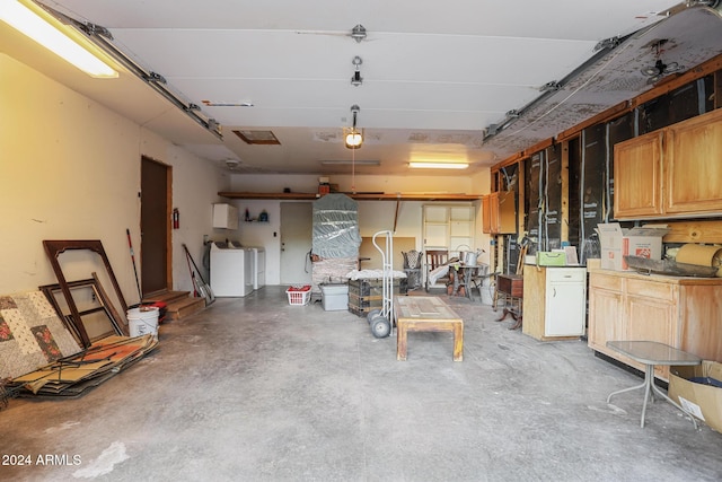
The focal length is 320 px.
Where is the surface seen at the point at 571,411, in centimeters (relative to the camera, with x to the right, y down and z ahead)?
(158, 128, 239)

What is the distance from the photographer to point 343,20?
7.08 feet

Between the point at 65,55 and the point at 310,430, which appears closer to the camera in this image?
the point at 310,430

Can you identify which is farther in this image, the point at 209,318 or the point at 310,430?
the point at 209,318

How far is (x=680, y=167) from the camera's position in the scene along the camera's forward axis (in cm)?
275

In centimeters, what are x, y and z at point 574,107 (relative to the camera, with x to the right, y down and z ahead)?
(252, -157, 375)

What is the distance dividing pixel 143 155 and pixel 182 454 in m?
4.46

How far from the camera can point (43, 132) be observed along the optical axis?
323 centimetres

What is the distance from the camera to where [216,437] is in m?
2.05

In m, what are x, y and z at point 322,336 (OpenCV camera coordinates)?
(-0.51, 1.25, 4.14)

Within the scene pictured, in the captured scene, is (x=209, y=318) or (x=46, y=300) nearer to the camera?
(x=46, y=300)

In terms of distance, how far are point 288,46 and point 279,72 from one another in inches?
16.6

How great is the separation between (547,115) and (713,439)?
11.4ft

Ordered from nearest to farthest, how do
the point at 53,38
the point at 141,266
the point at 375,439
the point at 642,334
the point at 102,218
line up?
the point at 375,439
the point at 53,38
the point at 642,334
the point at 102,218
the point at 141,266

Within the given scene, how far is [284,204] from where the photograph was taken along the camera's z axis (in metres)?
8.42

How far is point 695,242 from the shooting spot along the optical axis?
9.57 feet

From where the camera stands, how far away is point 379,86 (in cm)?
312

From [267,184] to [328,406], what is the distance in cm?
692

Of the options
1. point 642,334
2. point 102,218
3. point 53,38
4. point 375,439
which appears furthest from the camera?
point 102,218

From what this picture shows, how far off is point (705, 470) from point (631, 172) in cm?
261

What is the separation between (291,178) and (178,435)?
6.98 metres

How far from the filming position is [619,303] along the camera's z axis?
3143 mm

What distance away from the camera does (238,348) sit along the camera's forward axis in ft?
12.2
